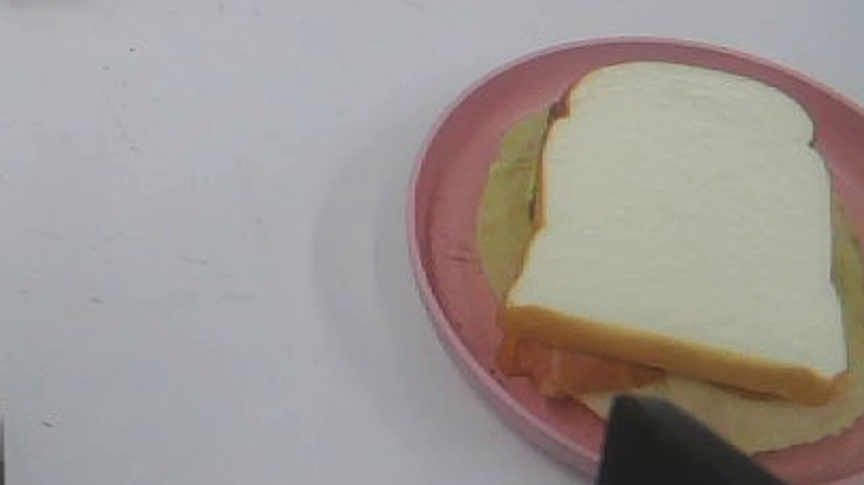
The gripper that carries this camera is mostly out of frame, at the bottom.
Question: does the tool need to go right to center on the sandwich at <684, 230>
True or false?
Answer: True.

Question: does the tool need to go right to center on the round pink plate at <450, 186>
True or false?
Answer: True.

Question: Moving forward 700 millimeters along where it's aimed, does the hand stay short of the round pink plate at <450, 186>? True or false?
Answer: False.

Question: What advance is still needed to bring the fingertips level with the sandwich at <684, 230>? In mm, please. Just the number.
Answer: 241

